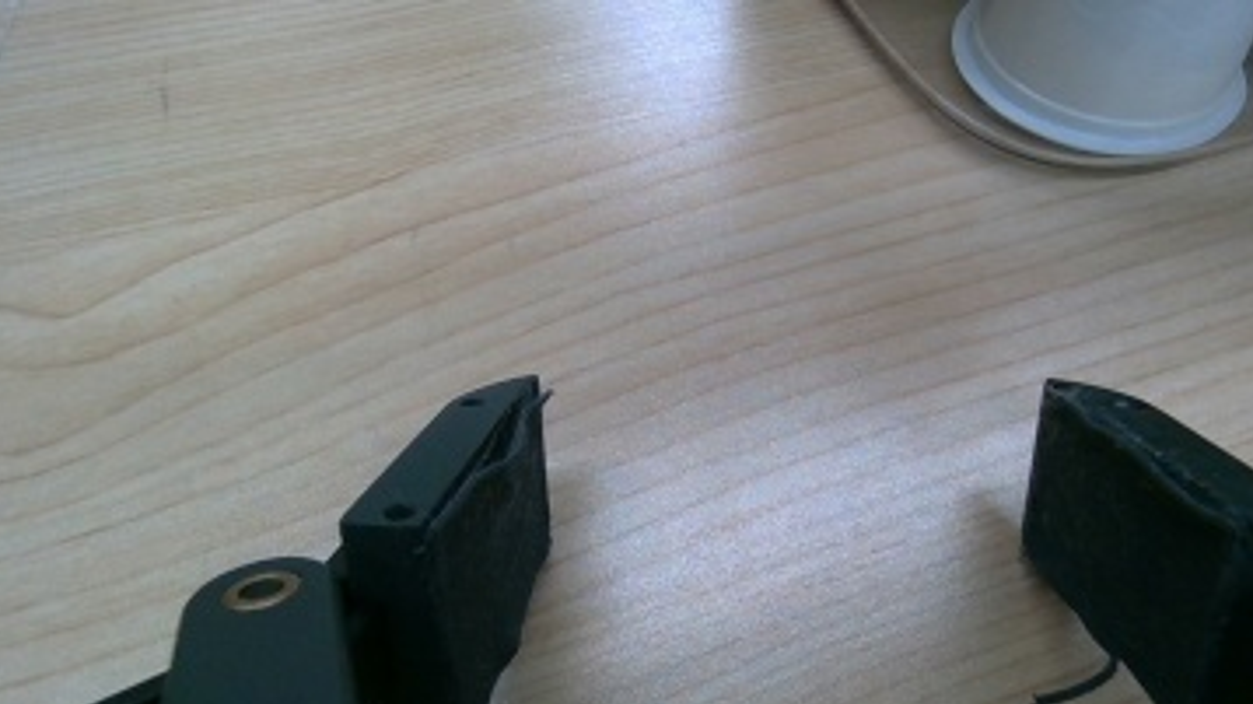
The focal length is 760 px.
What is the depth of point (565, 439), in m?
0.112
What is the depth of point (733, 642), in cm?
9.8
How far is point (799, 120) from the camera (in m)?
0.143
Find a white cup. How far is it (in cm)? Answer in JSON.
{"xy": [1114, 75], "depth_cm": 12.7}
